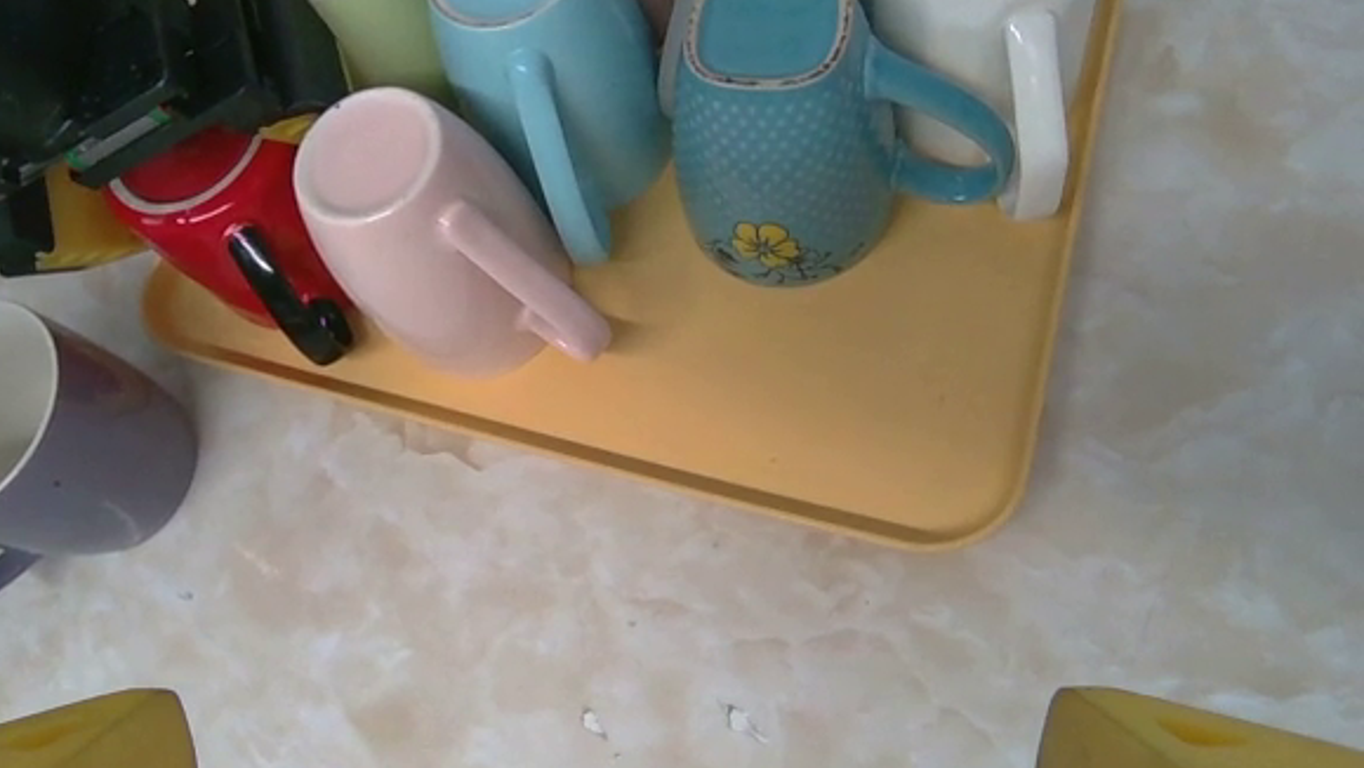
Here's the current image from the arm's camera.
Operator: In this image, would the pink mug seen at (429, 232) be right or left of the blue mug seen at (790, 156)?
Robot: left
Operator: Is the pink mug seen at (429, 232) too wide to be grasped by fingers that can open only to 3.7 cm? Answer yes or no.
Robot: yes
